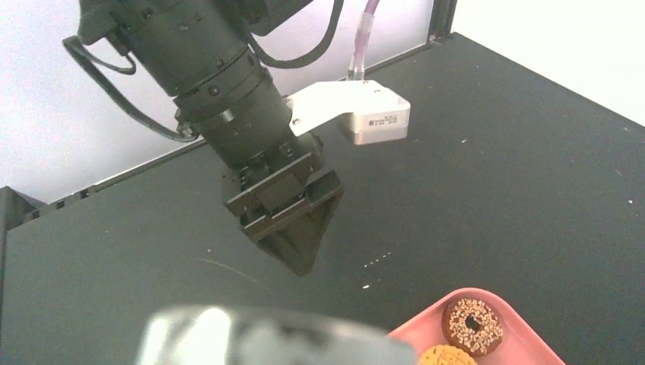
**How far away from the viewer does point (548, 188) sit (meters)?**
0.351 meters or so.

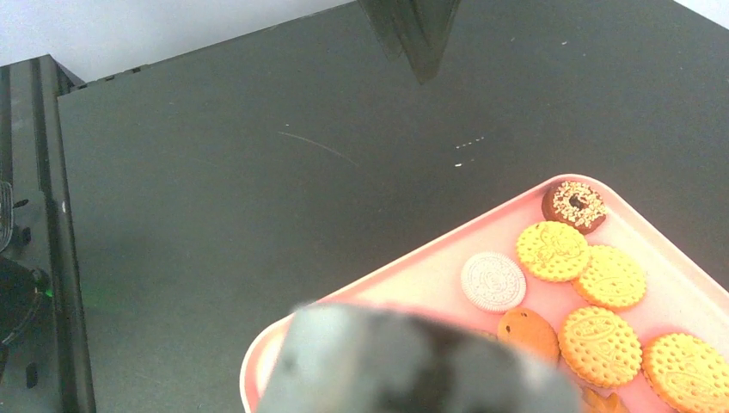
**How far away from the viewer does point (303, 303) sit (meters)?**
0.261 meters or so.

